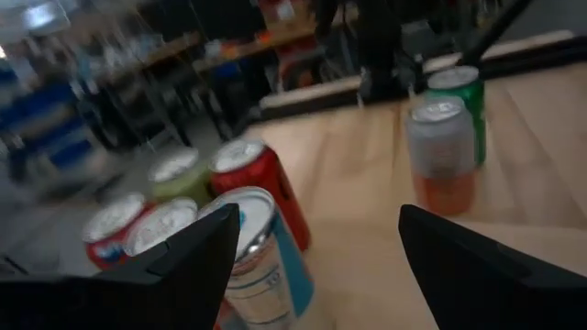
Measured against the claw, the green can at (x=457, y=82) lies right.
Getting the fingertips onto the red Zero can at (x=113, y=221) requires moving 15.9 cm left, 6.7 cm down and 11.3 cm forward.
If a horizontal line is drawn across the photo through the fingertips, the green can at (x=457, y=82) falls above it.
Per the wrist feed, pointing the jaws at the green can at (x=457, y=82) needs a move up.
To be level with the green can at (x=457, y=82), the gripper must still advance 24.4 cm.
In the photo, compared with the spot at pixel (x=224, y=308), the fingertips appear higher.
